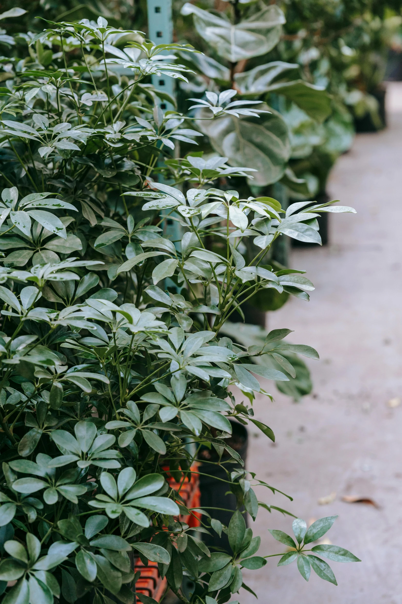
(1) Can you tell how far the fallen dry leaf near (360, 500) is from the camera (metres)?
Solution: approximately 2.34 m
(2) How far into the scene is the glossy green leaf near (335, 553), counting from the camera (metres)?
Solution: approximately 1.32 m
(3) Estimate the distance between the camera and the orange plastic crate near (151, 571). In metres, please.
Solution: approximately 1.69 m
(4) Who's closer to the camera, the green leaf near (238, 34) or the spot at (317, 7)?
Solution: the green leaf near (238, 34)
